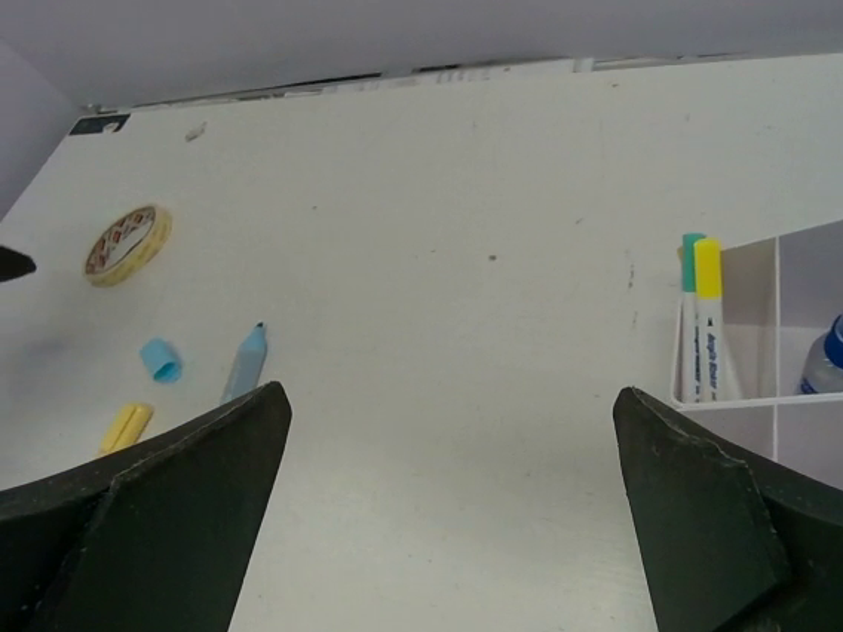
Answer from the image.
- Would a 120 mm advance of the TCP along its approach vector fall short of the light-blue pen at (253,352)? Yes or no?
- yes
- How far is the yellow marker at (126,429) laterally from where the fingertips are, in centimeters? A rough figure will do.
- From here, 29 cm left.
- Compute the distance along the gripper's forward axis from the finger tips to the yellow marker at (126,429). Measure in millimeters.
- 161 mm in the pointing direction.
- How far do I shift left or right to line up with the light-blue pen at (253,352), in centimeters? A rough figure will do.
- Should be 18 cm left.
